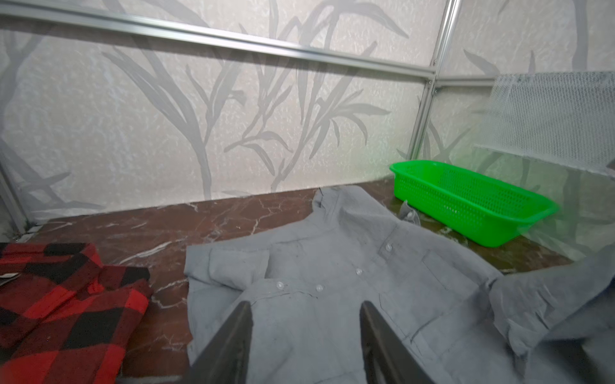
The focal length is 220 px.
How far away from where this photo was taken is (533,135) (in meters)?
0.54

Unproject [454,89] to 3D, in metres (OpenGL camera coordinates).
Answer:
(0.523, 0.337, -0.761)

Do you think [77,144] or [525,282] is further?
[77,144]

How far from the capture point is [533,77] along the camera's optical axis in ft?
1.80

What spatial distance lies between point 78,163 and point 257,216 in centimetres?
43.0

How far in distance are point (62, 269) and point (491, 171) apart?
994mm

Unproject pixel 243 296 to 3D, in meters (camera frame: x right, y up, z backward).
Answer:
(-0.085, -0.133, -0.291)

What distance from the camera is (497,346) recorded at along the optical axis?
29.2 cm

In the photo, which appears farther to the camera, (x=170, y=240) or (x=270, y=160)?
(x=270, y=160)

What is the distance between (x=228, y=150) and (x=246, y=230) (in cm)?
25.3

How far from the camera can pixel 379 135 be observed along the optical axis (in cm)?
84.1

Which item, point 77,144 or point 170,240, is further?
point 77,144

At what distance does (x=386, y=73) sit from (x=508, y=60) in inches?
13.15

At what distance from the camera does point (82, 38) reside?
43.6cm

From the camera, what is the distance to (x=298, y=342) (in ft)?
0.89

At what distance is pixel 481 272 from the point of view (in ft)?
1.02

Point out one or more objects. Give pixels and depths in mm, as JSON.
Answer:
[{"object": "gray shirt", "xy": [332, 299], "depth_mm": 348}]

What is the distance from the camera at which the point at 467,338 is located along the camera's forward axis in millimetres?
308
